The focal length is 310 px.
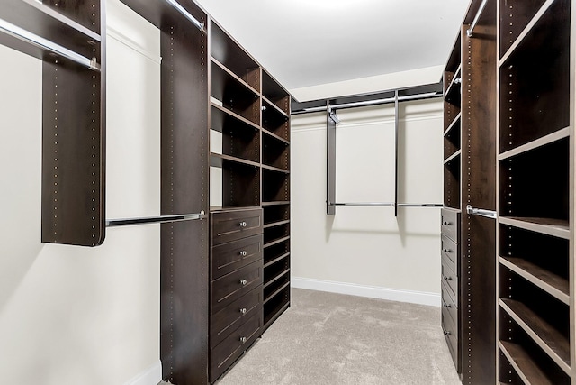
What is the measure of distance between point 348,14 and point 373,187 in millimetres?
1836

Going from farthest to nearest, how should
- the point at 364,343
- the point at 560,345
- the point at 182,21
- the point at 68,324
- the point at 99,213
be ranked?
the point at 364,343, the point at 182,21, the point at 68,324, the point at 99,213, the point at 560,345

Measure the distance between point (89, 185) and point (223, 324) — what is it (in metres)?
1.18

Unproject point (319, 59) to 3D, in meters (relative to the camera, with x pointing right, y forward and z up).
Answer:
(0.33, 3.11, 1.35)

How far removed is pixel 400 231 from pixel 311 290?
1.27 metres

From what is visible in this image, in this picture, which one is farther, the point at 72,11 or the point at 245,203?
the point at 245,203

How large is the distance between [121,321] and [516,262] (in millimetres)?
1928

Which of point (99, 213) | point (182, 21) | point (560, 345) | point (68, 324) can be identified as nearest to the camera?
point (560, 345)

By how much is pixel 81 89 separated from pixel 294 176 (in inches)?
114

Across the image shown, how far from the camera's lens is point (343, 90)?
369 cm

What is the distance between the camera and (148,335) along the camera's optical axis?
1.87 meters

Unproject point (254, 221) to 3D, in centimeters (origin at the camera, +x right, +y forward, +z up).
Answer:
(-26, 233, -22)

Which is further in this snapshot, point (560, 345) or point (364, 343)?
point (364, 343)

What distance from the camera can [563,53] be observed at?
110cm

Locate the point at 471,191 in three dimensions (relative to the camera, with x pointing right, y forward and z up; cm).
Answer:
(108, 179, 1)

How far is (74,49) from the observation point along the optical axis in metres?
1.16

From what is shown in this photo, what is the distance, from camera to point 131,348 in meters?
1.75

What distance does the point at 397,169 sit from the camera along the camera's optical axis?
3.15 meters

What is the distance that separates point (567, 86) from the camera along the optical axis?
1.11m

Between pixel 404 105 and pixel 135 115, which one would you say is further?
pixel 404 105

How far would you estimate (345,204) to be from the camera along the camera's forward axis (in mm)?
3346

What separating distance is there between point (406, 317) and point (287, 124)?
2.18 meters

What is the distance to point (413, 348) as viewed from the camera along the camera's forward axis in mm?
2293
